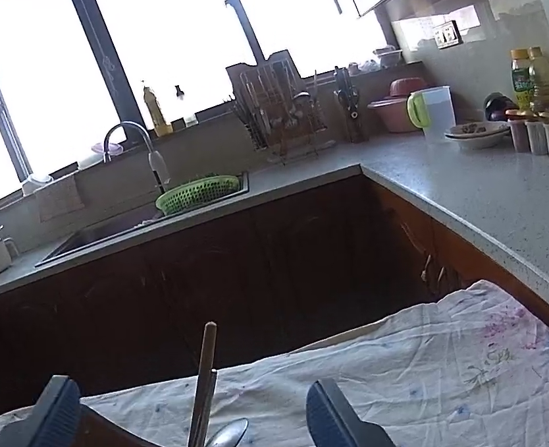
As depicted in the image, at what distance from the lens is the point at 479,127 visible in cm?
103.8

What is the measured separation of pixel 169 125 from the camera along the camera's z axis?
165.6 centimetres

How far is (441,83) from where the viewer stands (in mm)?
1533

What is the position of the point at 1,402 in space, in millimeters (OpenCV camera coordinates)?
(-964, 635, 1110)

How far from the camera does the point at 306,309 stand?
4.267ft

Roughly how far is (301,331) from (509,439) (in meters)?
1.078

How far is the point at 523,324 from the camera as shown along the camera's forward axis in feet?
1.305

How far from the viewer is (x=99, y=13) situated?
5.374 feet

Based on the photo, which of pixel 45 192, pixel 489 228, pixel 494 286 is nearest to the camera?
pixel 494 286

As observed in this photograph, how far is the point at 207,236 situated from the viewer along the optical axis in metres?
1.209

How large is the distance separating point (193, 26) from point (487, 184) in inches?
59.16

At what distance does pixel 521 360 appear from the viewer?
350 mm

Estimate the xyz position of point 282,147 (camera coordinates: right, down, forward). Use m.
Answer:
(0.037, -0.285, 1.512)

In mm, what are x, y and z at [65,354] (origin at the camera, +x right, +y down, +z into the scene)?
(-752, 471, 1277)

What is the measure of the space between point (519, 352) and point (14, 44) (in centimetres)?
227.9

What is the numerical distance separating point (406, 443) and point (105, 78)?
1.892 meters

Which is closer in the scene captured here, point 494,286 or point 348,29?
point 494,286

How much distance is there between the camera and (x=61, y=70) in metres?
1.702

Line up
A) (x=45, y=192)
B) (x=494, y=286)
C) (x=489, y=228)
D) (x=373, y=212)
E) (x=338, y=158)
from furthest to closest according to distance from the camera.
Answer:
(x=45, y=192) > (x=338, y=158) > (x=373, y=212) > (x=489, y=228) > (x=494, y=286)

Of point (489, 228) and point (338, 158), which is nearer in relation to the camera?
point (489, 228)

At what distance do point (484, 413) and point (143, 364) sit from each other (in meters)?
1.246

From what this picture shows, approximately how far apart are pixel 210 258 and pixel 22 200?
1105 mm

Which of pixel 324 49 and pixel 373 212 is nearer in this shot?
pixel 373 212
